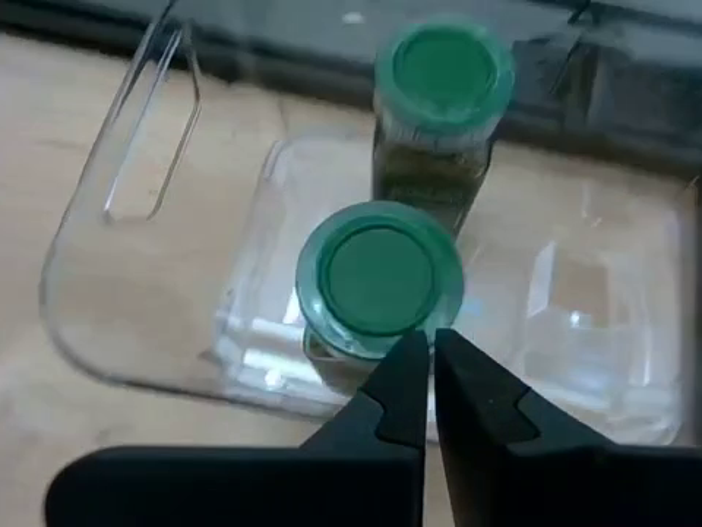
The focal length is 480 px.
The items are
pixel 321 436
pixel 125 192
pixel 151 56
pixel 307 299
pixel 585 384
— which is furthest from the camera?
pixel 151 56

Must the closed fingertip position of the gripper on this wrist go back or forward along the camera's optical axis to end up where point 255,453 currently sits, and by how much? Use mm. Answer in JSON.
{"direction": "back", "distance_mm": 72}

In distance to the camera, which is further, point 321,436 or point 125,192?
point 125,192

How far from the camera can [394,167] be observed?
0.173m

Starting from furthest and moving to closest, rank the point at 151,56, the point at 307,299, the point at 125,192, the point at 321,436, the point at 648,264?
the point at 151,56
the point at 125,192
the point at 648,264
the point at 307,299
the point at 321,436

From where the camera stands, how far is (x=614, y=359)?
0.225 m

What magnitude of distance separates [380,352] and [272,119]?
0.198m

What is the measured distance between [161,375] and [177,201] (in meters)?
0.092

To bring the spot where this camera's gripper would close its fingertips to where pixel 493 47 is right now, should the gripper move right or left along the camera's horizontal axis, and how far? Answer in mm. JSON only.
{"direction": "right", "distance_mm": 28}

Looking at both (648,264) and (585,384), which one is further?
(648,264)

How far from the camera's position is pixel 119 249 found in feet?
0.836

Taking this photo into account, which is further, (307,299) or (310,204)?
(310,204)

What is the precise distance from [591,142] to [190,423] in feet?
0.824

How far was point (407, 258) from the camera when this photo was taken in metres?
0.129

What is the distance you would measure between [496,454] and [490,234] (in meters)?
0.203

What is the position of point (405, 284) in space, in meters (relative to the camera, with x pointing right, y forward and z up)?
(0.015, 0.126, -0.006)

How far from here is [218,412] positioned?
22.6 centimetres

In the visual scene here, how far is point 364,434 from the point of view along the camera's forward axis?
0.060 m

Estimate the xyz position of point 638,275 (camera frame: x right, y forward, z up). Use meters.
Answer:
(0.152, 0.240, -0.007)

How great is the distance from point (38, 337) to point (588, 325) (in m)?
0.272

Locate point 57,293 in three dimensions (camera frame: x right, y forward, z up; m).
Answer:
(-0.147, 0.248, -0.015)

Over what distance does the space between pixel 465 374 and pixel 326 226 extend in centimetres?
6.7

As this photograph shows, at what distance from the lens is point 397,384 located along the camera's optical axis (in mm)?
76

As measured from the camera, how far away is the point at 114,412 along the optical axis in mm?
227

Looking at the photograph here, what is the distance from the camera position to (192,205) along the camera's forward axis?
26.2 cm

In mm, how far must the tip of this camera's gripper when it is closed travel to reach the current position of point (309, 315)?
35

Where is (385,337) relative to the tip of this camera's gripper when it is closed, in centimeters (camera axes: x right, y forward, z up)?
(-0.9, 1.4, 0.0)
